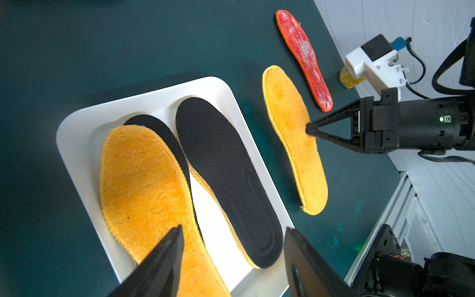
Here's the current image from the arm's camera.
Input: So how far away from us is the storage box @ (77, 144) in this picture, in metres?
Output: approx. 0.157 metres
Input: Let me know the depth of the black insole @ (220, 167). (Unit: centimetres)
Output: approx. 21.6 centimetres
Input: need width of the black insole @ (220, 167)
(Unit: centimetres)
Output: approx. 6.5 centimetres
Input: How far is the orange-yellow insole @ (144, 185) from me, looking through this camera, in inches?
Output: approx. 6.7 inches
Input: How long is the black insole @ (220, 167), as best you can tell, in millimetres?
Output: approx. 232 millimetres
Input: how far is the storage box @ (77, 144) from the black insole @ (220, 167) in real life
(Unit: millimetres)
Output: approx. 146 millimetres
